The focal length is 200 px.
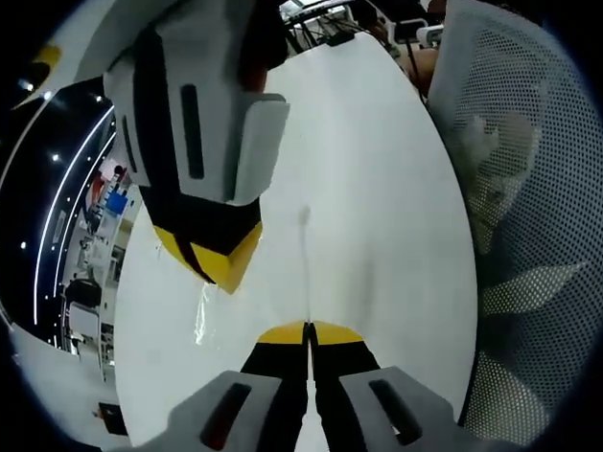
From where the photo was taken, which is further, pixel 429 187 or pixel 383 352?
pixel 429 187

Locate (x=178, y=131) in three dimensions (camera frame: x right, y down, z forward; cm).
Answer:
(-3.4, -2.6, 4.5)

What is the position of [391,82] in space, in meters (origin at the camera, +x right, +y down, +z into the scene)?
(0.147, -0.236, 0.248)

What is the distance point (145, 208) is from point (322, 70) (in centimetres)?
91.7

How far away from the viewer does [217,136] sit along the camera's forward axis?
0.044m

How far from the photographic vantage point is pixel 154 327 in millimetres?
325

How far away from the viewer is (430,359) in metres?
0.107

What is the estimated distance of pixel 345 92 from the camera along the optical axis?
0.957ft

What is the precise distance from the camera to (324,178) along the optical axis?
9.24 inches

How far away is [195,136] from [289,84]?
0.512 metres

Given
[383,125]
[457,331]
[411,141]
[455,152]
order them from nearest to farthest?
[457,331] → [455,152] → [411,141] → [383,125]

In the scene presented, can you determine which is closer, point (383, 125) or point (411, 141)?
point (411, 141)

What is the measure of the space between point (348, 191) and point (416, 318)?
142 millimetres

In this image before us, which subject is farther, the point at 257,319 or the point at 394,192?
the point at 257,319

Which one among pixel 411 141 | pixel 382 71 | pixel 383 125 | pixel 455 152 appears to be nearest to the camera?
pixel 455 152

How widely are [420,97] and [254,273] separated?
33.3cm

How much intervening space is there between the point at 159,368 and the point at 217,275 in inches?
16.74

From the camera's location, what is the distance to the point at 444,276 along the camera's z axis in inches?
5.08

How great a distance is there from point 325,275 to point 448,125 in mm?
215

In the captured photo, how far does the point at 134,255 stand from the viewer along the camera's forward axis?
0.599 metres

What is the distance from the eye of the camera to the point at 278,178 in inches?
10.98

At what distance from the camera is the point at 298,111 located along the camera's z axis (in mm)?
336

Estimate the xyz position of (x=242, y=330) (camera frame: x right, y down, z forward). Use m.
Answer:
(-0.070, 0.122, 0.207)
